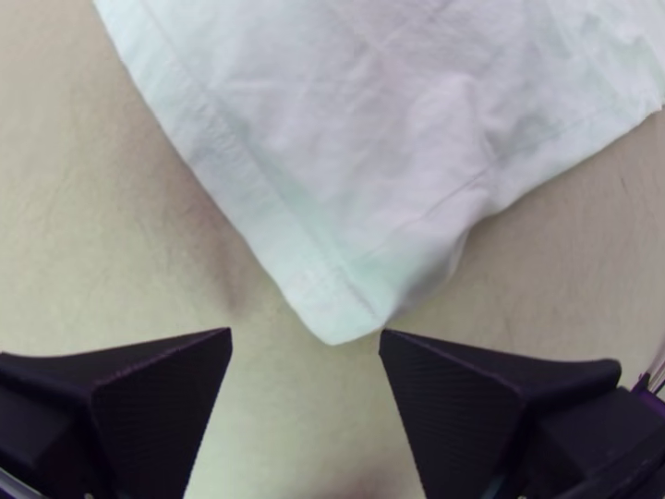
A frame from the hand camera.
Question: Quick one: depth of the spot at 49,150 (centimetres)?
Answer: 9.6

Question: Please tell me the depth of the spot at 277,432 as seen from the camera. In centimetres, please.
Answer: 13.7

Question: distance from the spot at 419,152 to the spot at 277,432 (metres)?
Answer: 0.143

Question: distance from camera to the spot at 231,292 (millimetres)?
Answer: 120

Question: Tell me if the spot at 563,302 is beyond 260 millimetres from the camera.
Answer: no

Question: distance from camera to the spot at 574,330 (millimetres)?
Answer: 152

